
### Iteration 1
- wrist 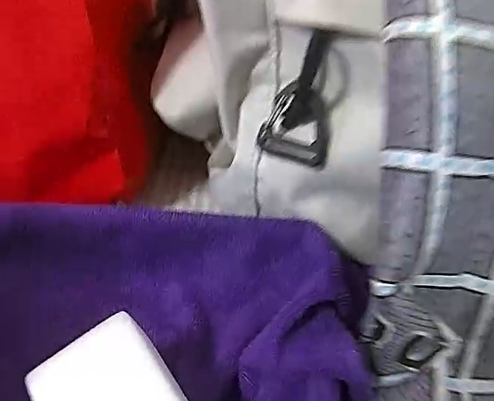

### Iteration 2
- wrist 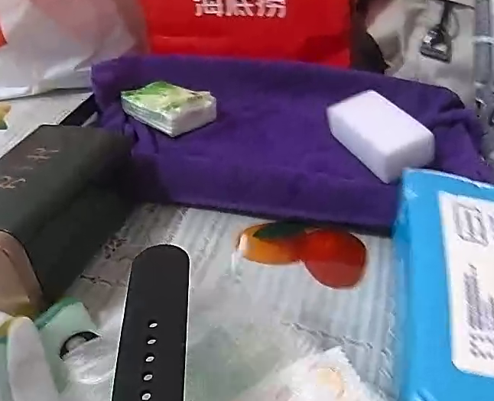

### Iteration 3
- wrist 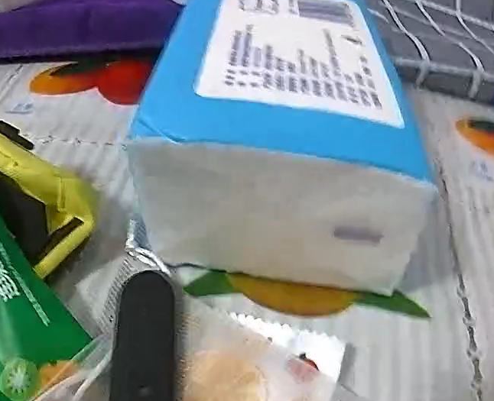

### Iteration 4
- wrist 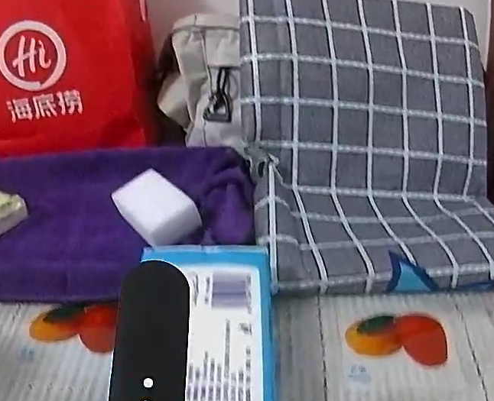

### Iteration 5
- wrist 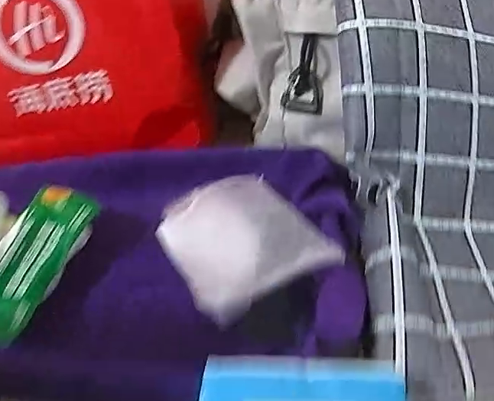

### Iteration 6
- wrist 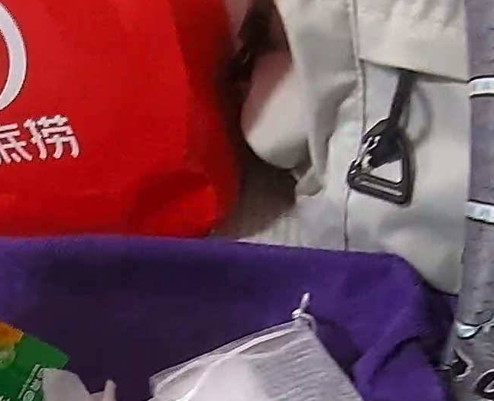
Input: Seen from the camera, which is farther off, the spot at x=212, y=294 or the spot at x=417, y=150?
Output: spot at x=212, y=294
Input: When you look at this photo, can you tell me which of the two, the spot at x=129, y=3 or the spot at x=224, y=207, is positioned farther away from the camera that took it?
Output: spot at x=224, y=207
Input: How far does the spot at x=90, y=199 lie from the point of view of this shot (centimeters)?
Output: 26.5
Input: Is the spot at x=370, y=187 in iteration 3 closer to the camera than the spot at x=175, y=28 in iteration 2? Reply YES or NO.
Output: YES
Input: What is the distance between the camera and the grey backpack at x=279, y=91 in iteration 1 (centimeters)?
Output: 21.8
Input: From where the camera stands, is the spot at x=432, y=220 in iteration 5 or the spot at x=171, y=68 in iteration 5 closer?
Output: spot at x=432, y=220 in iteration 5
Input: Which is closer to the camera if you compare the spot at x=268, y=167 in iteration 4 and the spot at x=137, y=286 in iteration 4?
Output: spot at x=137, y=286 in iteration 4
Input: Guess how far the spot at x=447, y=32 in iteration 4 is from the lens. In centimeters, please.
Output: 46.6
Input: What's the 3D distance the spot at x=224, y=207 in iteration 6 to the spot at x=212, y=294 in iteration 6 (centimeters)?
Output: 5.8
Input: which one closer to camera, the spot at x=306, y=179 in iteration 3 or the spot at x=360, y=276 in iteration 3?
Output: spot at x=306, y=179 in iteration 3
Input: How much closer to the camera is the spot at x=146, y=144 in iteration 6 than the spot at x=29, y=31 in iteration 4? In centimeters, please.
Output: 22.8
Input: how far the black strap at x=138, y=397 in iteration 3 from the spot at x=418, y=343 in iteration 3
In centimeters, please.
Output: 9.6
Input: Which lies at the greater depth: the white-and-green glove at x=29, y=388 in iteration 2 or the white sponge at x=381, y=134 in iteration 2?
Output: white sponge
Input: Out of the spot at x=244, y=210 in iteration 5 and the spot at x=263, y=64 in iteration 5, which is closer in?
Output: spot at x=244, y=210 in iteration 5
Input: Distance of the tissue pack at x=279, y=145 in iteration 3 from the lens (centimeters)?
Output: 12.7
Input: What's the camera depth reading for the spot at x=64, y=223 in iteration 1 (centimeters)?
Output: 22.2
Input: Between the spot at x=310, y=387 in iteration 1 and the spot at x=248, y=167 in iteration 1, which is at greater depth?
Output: spot at x=248, y=167 in iteration 1
